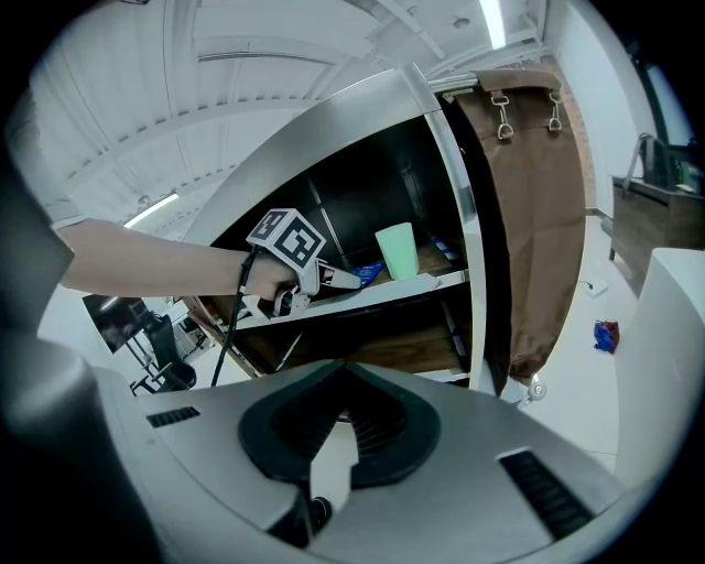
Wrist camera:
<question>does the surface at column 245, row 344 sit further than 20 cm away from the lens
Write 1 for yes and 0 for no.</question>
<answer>1</answer>
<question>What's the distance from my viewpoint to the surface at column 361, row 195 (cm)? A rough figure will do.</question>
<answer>60 cm</answer>
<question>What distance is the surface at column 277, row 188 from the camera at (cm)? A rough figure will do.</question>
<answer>23 cm</answer>
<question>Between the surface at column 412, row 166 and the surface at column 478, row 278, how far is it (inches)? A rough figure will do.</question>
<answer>18 in</answer>
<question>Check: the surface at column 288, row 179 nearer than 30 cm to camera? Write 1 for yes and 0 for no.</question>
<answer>1</answer>
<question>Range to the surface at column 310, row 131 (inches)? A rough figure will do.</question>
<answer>7 in</answer>
